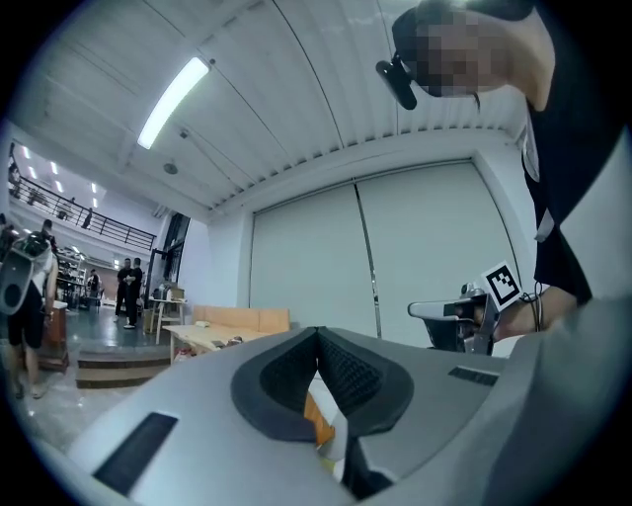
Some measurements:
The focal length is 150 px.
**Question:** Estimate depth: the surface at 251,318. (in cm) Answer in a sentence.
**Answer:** From where the picture was taken, the surface at 251,318 is about 169.5 cm away.

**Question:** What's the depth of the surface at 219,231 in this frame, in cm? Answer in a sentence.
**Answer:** Looking through the camera, the surface at 219,231 is about 252.0 cm away.

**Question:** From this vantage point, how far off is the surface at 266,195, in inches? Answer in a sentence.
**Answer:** The estimated depth of the surface at 266,195 from the camera is 86.3 in.

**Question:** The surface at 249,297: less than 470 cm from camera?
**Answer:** Yes.

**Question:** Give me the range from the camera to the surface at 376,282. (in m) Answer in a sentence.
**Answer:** The depth of the surface at 376,282 is 1.495 m.

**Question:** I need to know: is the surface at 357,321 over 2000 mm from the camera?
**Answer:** No.

